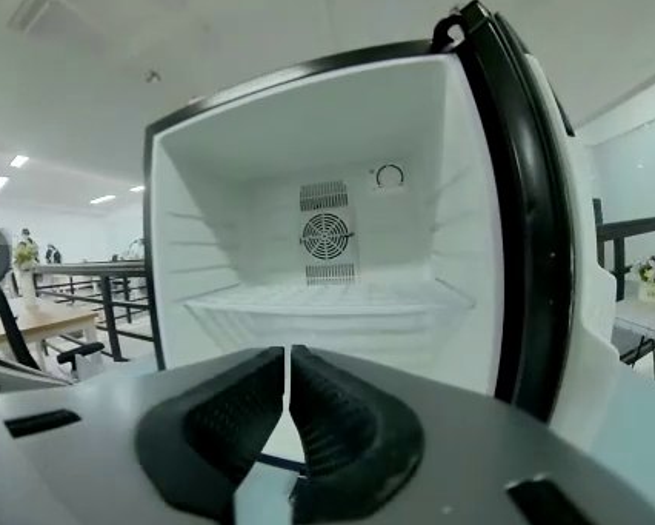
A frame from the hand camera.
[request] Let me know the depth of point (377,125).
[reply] roughly 0.274 meters
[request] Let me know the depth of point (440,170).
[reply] roughly 0.265 meters
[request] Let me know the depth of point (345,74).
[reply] roughly 0.183 meters
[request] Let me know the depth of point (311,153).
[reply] roughly 0.343 meters
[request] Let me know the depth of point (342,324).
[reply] roughly 0.418 meters
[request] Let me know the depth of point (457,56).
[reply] roughly 0.161 meters
